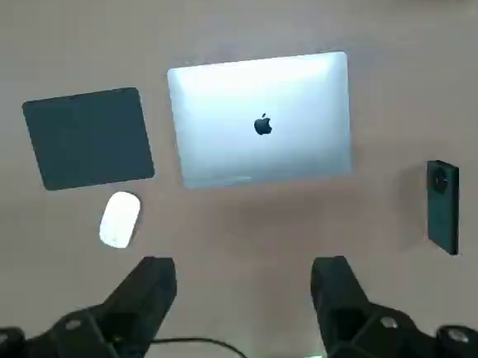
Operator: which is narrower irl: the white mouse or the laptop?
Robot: the white mouse
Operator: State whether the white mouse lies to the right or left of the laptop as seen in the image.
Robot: left
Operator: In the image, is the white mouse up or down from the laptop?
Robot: down
